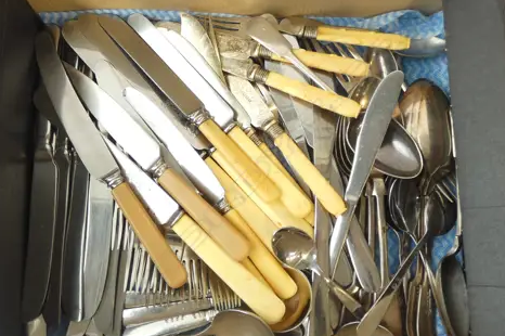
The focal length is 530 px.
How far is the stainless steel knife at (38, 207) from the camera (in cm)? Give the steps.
Edge pixels: (49, 121), (34, 319)
True span across the line of sight ≈ 16.1 cm
Span in the image = √((49 − 34)² + (319 − 121)²) = 199 px
Distance from the camera = focal length × true span / span in the image = 530 × 16.1 / 199 = 42.9 cm
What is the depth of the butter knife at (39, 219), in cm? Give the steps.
Edge pixels: (46, 119), (31, 322)
True span across the line of sight ≈ 16.5 cm
Span in the image = √((46 − 31)² + (322 − 119)²) = 204 px
Distance from the camera = focal length × true span / span in the image = 530 × 16.5 / 204 = 42.9 cm
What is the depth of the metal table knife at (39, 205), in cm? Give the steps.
Edge pixels: (47, 119), (31, 322)
True span across the line of sight ≈ 16.4 cm
Span in the image = √((47 − 31)² + (322 − 119)²) = 204 px
Distance from the camera = focal length × true span / span in the image = 530 × 16.4 / 204 = 42.6 cm
